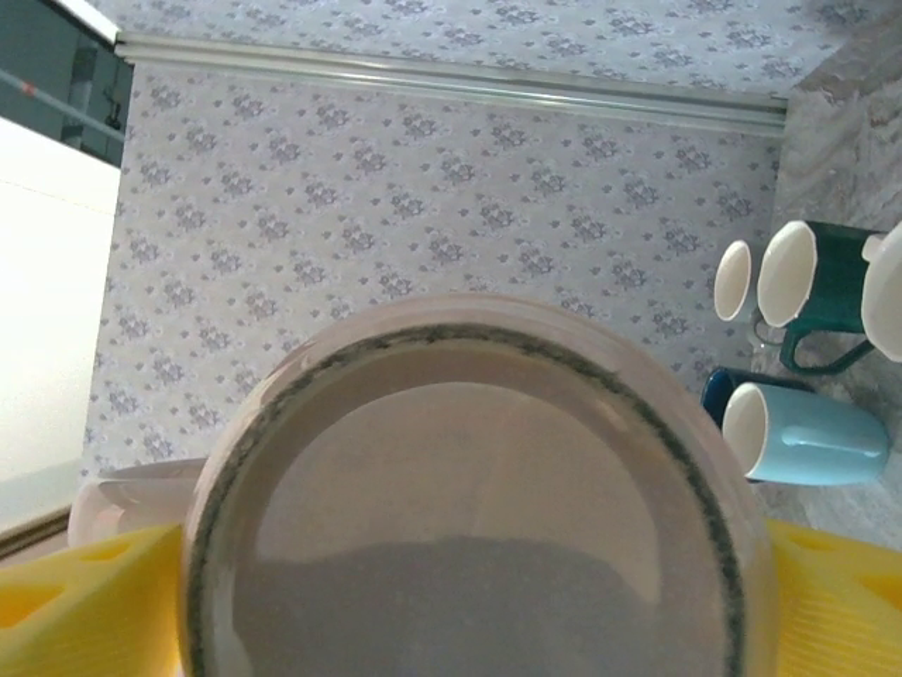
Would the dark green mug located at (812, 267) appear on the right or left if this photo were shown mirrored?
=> left
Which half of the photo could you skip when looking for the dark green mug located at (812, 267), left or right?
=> left
